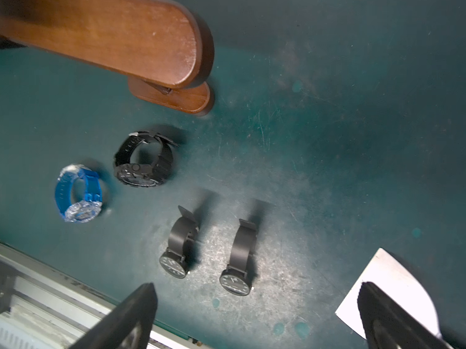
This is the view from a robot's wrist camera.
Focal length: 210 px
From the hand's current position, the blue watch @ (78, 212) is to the left.
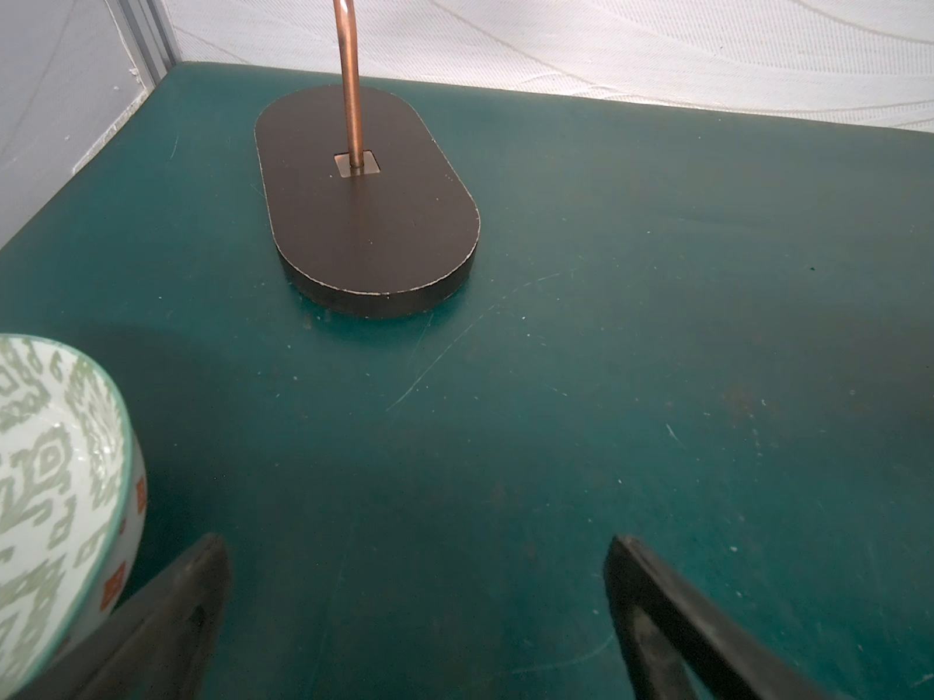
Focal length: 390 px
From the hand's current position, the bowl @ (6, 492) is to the left.
